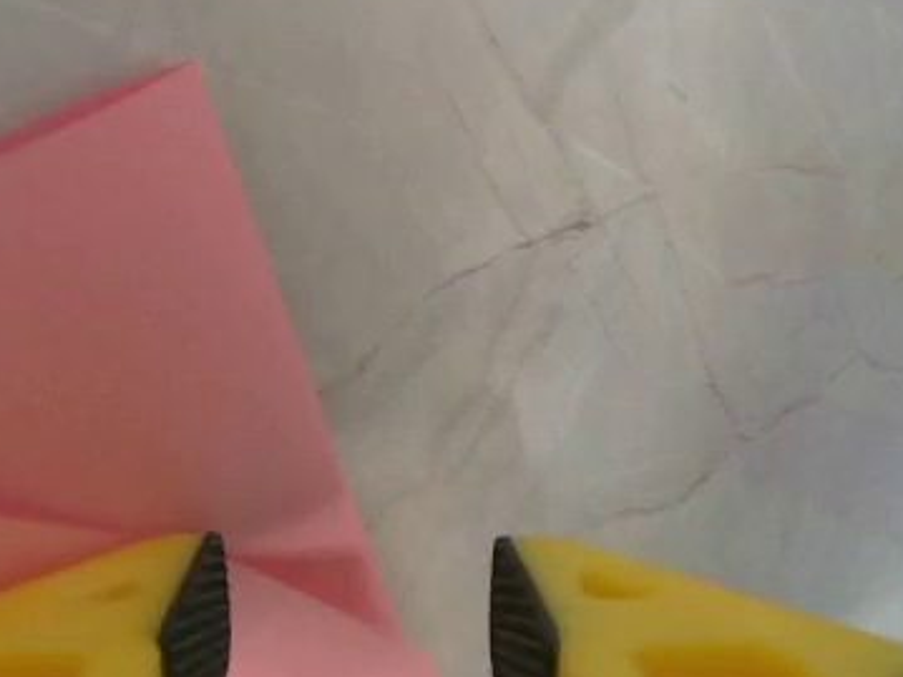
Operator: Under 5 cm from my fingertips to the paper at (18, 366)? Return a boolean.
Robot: true
